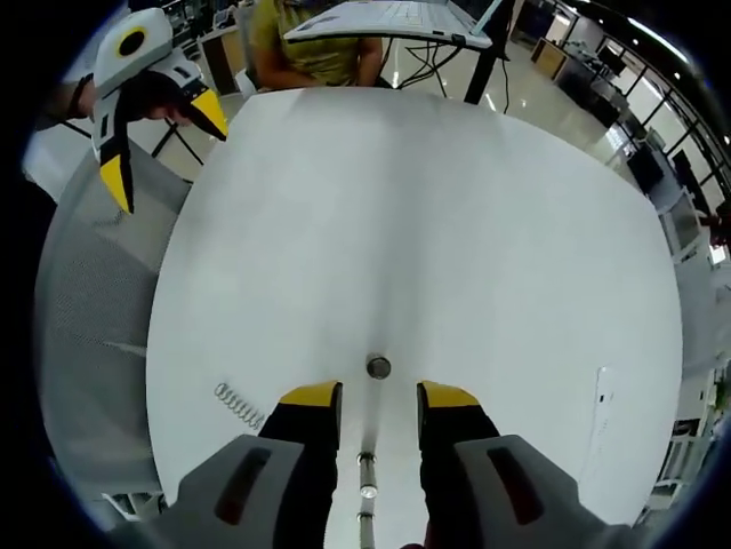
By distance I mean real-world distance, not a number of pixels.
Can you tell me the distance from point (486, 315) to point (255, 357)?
219 millimetres

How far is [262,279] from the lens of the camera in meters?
0.21

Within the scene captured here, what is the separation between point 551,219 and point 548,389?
220 mm

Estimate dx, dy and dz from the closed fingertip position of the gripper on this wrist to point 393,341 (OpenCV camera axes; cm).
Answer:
(1.1, -0.9, 7.9)

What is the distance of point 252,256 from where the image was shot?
0.22 m

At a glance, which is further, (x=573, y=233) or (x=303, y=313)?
(x=573, y=233)

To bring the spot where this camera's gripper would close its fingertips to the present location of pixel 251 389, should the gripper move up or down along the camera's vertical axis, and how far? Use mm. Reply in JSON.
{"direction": "down", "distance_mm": 37}

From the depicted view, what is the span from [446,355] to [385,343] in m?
0.06

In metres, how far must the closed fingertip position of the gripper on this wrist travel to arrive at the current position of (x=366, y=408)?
0.08

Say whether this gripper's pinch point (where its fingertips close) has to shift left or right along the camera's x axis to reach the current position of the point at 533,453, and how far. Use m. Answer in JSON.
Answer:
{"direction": "right", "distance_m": 0.039}

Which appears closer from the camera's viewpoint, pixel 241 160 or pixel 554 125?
pixel 241 160

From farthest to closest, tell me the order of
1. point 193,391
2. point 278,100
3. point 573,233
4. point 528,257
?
point 278,100 → point 573,233 → point 528,257 → point 193,391

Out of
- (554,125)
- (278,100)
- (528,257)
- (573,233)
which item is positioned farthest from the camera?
(554,125)

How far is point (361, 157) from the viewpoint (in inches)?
10.41

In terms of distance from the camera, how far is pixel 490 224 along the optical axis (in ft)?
0.81

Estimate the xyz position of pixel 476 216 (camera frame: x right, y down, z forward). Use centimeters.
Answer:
(11.3, -7.1, 24.9)

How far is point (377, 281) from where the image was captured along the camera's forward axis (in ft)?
0.72

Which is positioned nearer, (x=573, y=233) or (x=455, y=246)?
(x=455, y=246)

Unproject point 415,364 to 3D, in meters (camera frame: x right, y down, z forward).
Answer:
(0.034, 0.073, 0.199)

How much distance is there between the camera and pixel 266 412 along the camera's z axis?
0.18 m

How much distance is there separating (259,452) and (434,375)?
0.564ft

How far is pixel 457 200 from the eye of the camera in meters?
0.25

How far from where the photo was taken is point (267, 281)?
21.3 cm

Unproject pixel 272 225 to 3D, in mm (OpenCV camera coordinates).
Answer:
(-107, -56, 230)

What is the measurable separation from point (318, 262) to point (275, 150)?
0.18 m

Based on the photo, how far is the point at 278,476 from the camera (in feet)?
0.14

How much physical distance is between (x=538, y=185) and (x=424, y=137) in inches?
7.16
